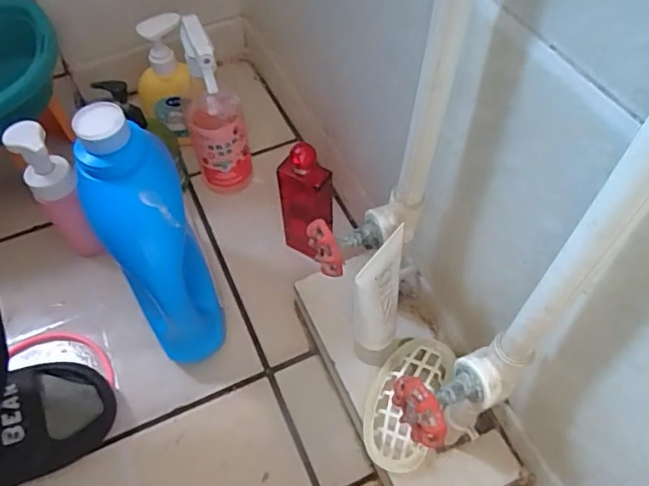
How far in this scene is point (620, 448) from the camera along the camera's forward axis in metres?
0.33

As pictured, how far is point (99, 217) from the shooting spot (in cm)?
44.0

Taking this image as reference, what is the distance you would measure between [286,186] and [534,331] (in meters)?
0.32

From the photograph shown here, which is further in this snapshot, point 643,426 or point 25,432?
point 25,432

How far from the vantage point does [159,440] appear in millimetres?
527

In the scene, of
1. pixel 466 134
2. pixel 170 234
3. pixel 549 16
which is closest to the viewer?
pixel 549 16

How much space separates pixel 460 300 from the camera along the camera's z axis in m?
0.48

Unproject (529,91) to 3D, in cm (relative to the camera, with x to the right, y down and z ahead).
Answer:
(11.0, -8.1, 28.8)

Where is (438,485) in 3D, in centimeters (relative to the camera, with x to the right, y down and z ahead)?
(9.8, 20.8, 46.0)

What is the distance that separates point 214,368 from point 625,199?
0.45 meters

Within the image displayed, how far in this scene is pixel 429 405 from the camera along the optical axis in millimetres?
341

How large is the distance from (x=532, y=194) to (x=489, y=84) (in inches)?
2.73

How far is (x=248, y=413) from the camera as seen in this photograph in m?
0.54

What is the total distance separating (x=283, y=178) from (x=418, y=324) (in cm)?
20.4

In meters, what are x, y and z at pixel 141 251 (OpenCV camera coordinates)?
(-0.151, 0.007, 0.441)

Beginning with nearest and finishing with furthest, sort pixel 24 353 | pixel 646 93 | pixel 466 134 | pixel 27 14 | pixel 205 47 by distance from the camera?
1. pixel 646 93
2. pixel 466 134
3. pixel 205 47
4. pixel 24 353
5. pixel 27 14

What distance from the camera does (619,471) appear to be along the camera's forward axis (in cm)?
33.5

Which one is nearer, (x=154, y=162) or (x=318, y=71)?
(x=154, y=162)

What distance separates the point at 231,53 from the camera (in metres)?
0.85

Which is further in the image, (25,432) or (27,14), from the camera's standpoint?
(27,14)

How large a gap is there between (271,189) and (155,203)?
0.28 m

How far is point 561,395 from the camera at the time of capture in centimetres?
37.0

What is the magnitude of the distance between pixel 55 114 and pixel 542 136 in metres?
0.67
